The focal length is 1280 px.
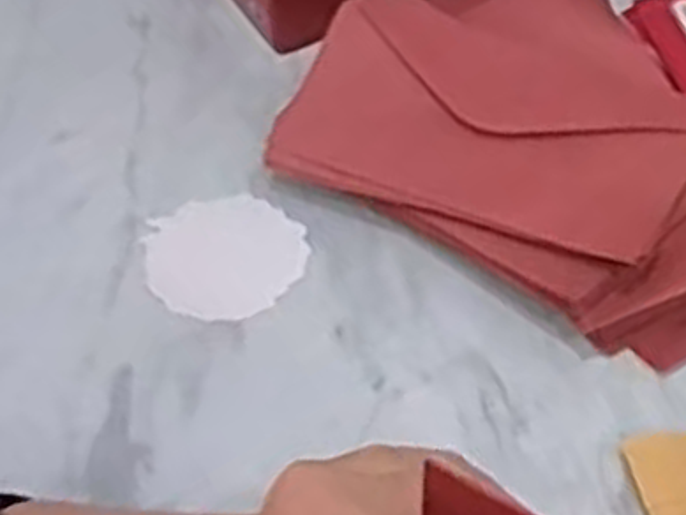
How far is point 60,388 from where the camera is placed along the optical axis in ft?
1.72

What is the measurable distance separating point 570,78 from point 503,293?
10.2 centimetres

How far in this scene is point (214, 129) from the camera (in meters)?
0.62

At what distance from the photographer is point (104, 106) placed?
0.63 metres

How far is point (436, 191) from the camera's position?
1.770ft

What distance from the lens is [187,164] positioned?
23.71 inches

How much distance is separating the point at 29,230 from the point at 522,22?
0.24 meters

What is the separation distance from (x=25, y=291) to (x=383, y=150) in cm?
16.4

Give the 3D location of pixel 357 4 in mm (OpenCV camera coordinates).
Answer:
(7, -117, 598)

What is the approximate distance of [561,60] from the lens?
22.47 inches

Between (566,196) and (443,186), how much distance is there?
0.172 ft

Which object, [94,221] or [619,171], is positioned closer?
[619,171]

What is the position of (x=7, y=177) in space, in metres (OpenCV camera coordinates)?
(-0.152, -0.037, 0.604)

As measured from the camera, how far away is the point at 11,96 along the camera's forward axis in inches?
25.20

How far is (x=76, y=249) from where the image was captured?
57.6 centimetres

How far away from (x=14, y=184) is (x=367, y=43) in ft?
0.57

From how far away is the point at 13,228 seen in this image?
0.59m

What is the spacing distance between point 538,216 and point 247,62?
0.19 metres

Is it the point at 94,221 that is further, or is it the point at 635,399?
the point at 94,221

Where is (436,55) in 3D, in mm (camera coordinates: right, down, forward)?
(42, -91, 575)
